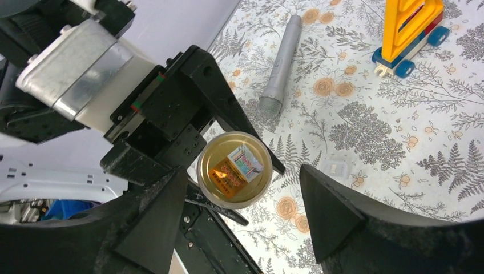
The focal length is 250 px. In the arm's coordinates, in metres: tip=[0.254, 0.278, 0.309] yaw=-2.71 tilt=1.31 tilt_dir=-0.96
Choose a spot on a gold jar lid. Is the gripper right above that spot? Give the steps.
Gold jar lid: at (234, 165)
Going straight down, the gripper lands at: (257, 175)
Gap right in the picture ~ -0.012 m
Gap up in the picture ~ 0.007 m
Picture right, in the arm's axes = (cos(yaw), sin(yaw)) = (cos(-2.71), sin(-2.71)) = (-0.908, -0.418)
Picture up, in the arm's axes = (-sin(yaw), cos(yaw)) = (0.418, -0.908)
Move = gap right * picture right + gap up * picture up = -0.012 * (-0.908, -0.418) + 0.007 * (0.418, -0.908) = (0.014, -0.001) m
New position = tip + move = (0.254, 0.278) + (0.014, -0.001) = (0.268, 0.277) m
Length of the move = sqrt(0.014**2 + (-0.001)**2) = 0.014 m
Lined up (within 0.02 m)? 0.014 < 0.02, so yes
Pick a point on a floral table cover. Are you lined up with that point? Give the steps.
Floral table cover: at (397, 125)
Going straight down, the gripper lands at: (257, 175)
Gap right in the picture ~ 0.082 m
Gap up in the picture ~ 0.123 m
Picture right, in the arm's axes = (cos(yaw), sin(yaw)) = (cos(-2.71), sin(-2.71)) = (-0.908, -0.418)
Picture up, in the arm's axes = (-sin(yaw), cos(yaw)) = (0.418, -0.908)
Move = gap right * picture right + gap up * picture up = 0.082 * (-0.908, -0.418) + 0.123 * (0.418, -0.908) = (-0.023, -0.146) m
New position = tip + move = (0.254, 0.278) + (-0.023, -0.146) = (0.231, 0.132) m
Length of the move = sqrt((-0.023)**2 + (-0.146)**2) = 0.148 m
Lined up (within 0.02 m)? 0.148 >= 0.02, so no
